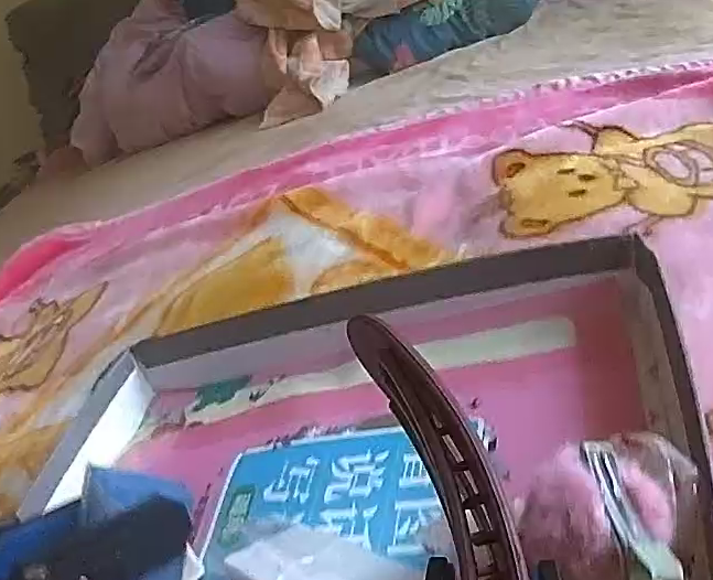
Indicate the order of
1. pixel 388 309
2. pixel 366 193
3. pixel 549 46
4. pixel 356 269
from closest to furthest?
pixel 388 309
pixel 356 269
pixel 366 193
pixel 549 46

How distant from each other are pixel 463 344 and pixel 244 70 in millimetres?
1047

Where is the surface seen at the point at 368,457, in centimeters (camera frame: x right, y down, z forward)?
(0.4, 7.0, 28.1)

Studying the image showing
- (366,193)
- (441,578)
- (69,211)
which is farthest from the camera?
(69,211)

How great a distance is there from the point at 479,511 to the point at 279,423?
235 millimetres

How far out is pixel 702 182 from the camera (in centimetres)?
40.5

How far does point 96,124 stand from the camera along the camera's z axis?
1.629m

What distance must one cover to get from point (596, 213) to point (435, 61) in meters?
0.804

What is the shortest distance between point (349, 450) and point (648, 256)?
157mm

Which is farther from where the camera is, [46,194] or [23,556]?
[46,194]

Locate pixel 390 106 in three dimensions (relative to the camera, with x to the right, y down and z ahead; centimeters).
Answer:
(4.0, -25.7, 92.7)

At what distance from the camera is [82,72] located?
84.46 inches

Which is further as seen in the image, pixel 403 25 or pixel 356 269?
pixel 403 25

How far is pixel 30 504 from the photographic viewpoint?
303 mm

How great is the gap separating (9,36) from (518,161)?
237.2 cm

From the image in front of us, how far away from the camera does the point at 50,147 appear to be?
230.3 cm

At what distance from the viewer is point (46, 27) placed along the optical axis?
212.6cm

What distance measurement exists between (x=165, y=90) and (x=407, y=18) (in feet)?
1.783

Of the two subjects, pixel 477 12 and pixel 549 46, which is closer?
pixel 549 46

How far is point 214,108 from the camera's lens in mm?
1326

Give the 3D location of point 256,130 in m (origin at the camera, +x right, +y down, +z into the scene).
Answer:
(-0.179, -0.277, 1.150)

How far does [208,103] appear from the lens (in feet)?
4.334

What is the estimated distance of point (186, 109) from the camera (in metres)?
1.359
